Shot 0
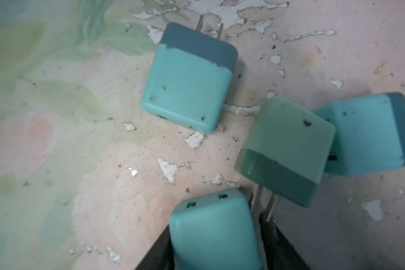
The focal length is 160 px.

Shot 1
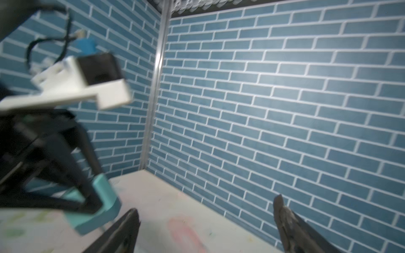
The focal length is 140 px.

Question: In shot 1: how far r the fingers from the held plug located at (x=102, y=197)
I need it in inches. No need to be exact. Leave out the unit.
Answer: 5

